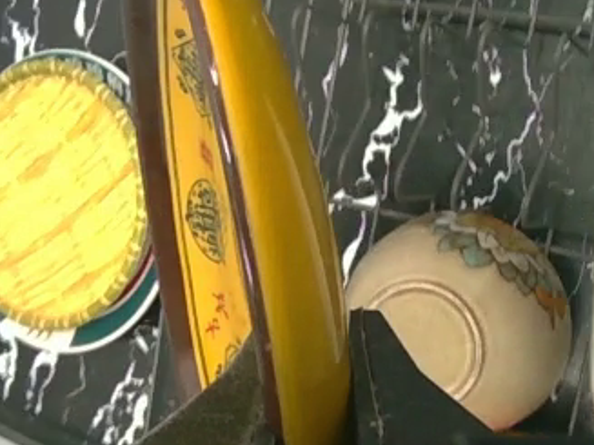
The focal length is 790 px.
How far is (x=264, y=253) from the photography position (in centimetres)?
9.5

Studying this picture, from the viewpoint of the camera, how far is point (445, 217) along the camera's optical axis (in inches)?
15.08

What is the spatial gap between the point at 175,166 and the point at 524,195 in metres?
0.25

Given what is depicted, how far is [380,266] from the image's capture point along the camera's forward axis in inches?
14.31

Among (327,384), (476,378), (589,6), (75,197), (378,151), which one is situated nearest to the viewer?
(327,384)

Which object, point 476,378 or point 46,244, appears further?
point 46,244

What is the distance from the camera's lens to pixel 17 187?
21.82 inches

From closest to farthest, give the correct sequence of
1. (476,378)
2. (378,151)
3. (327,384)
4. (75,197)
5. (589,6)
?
(327,384), (476,378), (589,6), (378,151), (75,197)

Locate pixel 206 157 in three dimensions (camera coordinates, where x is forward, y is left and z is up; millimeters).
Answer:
(201, 23, 17)

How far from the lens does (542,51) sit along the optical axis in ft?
1.31

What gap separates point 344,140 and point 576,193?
134 mm

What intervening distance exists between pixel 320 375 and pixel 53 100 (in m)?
0.47

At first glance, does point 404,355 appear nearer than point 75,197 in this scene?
Yes

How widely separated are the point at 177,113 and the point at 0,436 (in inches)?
19.05

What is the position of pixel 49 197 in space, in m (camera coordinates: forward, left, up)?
(0.543, 0.167, 0.017)

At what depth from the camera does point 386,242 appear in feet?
1.24

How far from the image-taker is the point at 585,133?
391mm

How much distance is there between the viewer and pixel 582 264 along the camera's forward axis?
393mm

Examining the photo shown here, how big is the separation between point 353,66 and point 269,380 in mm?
368

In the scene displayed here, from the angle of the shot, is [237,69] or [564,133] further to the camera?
[564,133]

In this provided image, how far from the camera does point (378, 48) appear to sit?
0.44 meters

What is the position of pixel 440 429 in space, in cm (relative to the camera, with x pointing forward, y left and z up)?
(8.7, -1.6, -2.3)

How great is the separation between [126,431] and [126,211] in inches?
6.06
